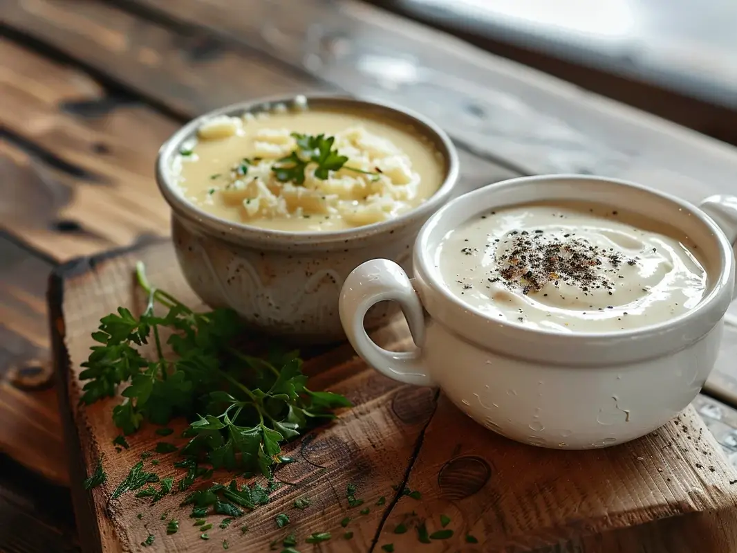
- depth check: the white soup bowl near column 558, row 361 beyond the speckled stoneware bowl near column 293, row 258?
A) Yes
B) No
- B
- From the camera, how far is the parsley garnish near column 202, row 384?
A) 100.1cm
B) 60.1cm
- B
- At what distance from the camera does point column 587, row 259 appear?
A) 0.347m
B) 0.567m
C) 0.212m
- B
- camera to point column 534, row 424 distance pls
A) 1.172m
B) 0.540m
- B
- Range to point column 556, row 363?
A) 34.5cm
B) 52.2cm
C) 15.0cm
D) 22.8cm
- B
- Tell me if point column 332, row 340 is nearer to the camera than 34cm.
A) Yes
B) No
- B
